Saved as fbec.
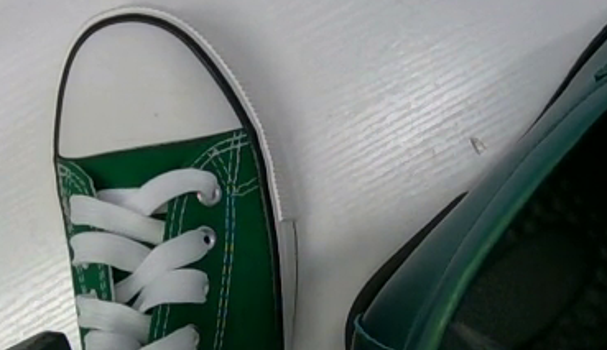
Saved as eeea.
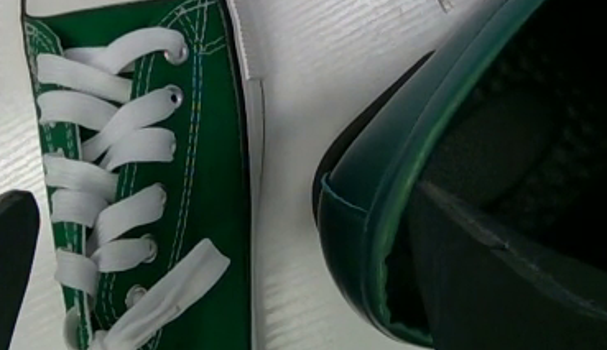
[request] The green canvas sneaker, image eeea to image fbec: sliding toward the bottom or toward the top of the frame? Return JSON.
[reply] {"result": "toward the bottom"}
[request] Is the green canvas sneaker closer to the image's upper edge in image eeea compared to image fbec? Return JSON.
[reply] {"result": "yes"}
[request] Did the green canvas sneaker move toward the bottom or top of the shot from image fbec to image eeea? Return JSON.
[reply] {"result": "top"}
